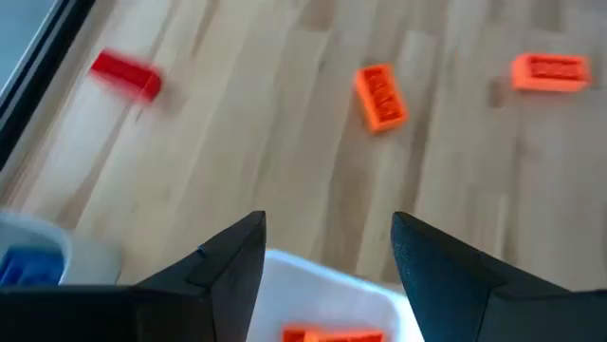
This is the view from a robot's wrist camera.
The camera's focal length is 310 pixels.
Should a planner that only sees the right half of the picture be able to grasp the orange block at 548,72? yes
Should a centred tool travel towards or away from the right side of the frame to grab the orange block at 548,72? towards
